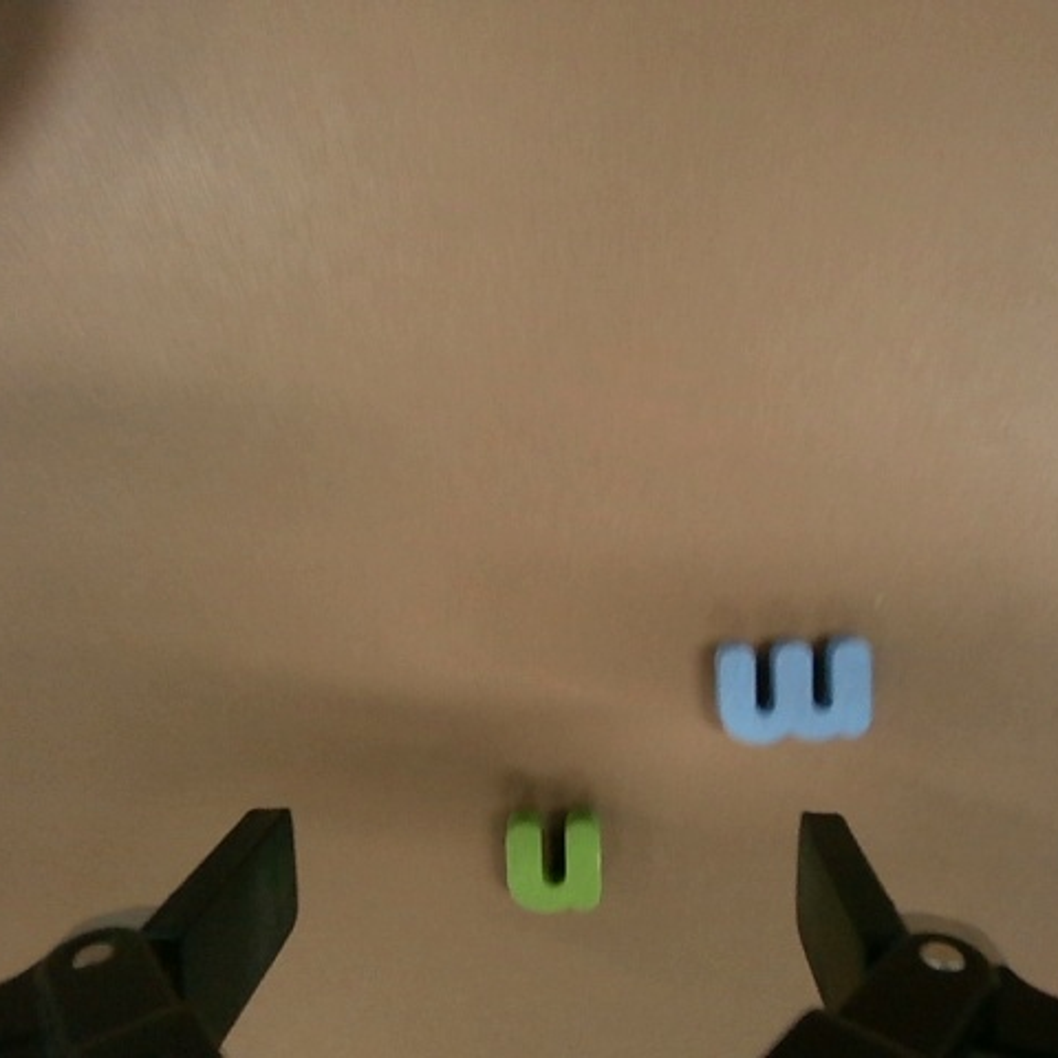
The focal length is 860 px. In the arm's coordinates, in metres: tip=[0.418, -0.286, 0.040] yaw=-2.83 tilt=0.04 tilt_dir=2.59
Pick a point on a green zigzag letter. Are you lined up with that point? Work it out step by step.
Green zigzag letter: pixel (541, 893)
Spot straight below the gripper: (553, 765)
Gap right in the picture ~ -0.004 m
Gap up in the picture ~ -0.029 m
Picture right, in the arm's axes = (cos(yaw), sin(yaw)) = (cos(-2.83), sin(-2.83)) = (-0.952, -0.307)
Picture up, in the arm's axes = (-sin(yaw), cos(yaw)) = (0.307, -0.952)
Move = gap right * picture right + gap up * picture up = -0.004 * (-0.952, -0.307) + (-0.029) * (0.307, -0.952) = (-0.005, 0.029) m
Goal = tip + move = (0.418, -0.286) + (-0.005, 0.029) = (0.413, -0.257) m
Length of the move = sqrt((-0.005)**2 + 0.029**2) = 0.029 m
Lined up (within 0.02 m)? 0.029 >= 0.02, so no
